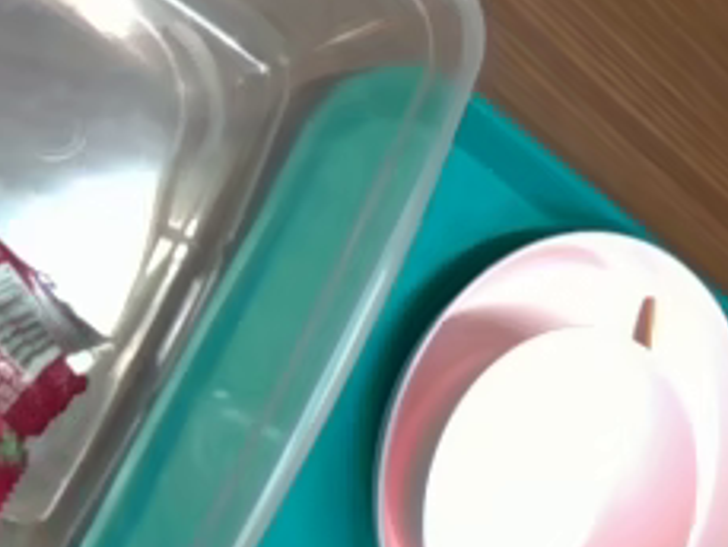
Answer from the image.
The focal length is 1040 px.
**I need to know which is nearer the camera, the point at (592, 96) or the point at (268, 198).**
The point at (268, 198)

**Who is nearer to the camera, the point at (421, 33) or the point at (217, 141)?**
The point at (421, 33)

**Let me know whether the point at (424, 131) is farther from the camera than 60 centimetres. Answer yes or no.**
No

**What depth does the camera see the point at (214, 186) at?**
33.1 centimetres

